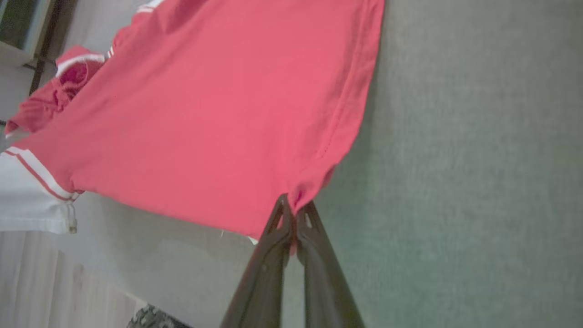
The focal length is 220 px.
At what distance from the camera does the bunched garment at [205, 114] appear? It's about 0.224 metres away.
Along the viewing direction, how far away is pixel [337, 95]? 0.178 metres.
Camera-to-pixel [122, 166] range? Maybe 0.215 metres.
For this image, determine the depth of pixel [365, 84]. Approximately 0.180 metres.
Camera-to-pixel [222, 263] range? The depth is 0.239 metres.
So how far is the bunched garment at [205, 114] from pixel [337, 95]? 0.131 metres
